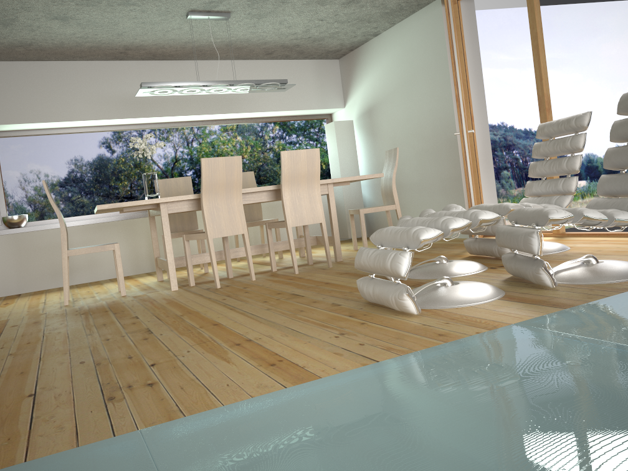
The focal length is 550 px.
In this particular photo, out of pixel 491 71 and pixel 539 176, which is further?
pixel 491 71

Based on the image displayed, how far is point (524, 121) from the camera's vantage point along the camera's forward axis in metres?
19.4

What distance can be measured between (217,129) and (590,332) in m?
5.95

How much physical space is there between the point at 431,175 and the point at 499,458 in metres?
5.08

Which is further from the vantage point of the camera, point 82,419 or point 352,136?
point 352,136

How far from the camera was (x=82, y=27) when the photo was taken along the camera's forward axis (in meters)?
5.08

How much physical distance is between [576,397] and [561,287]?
4.76 ft

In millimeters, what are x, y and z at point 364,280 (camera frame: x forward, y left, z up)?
(2921, -268, -238)

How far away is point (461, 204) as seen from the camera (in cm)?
567

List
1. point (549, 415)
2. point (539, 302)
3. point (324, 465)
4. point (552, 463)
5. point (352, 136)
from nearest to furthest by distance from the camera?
point (552, 463) → point (324, 465) → point (549, 415) → point (539, 302) → point (352, 136)

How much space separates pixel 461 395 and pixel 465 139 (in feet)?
11.7

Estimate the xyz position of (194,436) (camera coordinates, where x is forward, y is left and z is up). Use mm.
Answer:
(1484, 319, -534)

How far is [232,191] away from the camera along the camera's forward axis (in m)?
4.45

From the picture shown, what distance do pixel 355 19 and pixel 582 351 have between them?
4889 mm

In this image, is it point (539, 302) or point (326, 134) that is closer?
point (539, 302)

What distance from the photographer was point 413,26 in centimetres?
594

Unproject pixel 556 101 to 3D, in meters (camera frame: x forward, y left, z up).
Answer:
(4.64, -2.05, 1.13)

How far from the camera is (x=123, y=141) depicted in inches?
263

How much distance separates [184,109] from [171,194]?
1273 millimetres

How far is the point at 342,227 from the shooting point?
7.15 m

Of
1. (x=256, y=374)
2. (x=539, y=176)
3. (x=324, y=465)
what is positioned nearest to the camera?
(x=324, y=465)

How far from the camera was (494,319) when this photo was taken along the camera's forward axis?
2297mm

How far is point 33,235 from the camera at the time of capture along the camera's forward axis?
5.89 metres
